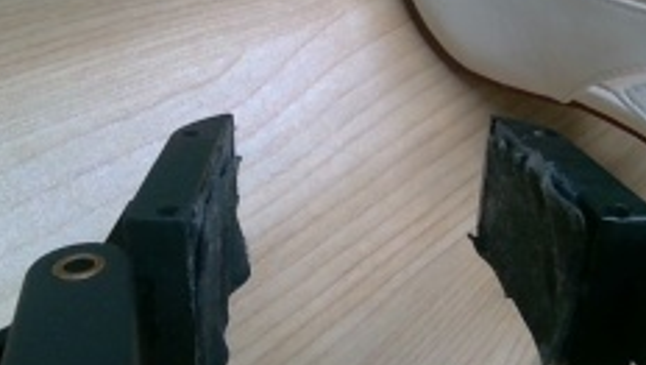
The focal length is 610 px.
In this image, the depth of point column 536, row 316 is roughly 8.9 cm.
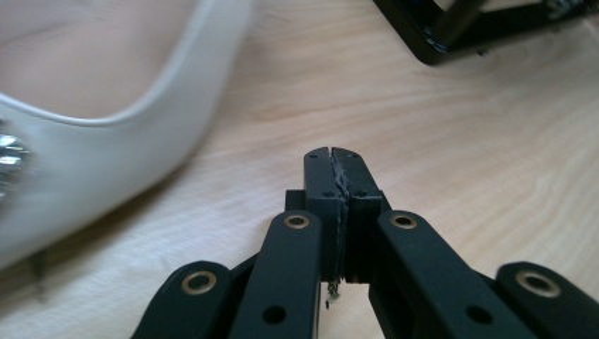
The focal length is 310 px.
In this image, the depth of point column 204, row 194 is roughly 12.1 cm.
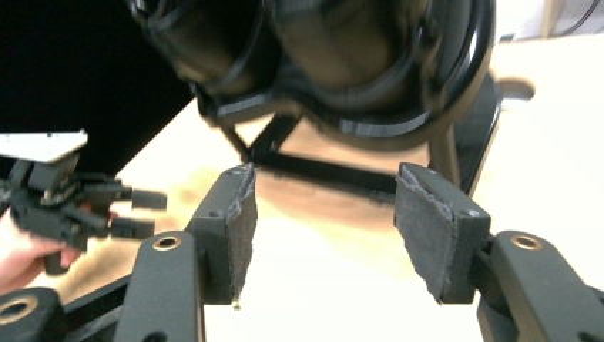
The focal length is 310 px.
In this image, the depth of point column 570, row 61 is roughly 29.3 cm.
